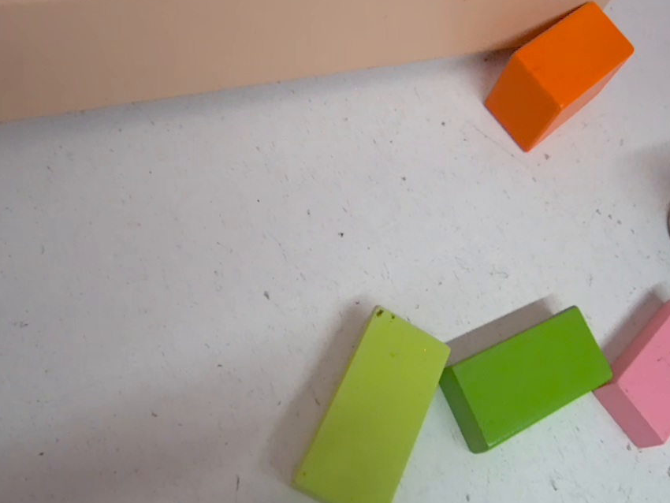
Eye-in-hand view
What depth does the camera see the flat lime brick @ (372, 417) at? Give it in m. About 0.164 meters.
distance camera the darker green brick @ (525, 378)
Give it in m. I'd estimate 0.184 meters.
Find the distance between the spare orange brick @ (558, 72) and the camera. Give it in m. Close to 0.214 meters.
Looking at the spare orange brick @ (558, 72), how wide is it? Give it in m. Something like 0.033 meters.
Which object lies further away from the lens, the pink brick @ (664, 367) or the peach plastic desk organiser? I think the pink brick.
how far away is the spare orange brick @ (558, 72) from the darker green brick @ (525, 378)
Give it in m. Estimated: 0.118 meters.
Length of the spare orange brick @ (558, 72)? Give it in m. Looks like 0.064 meters.
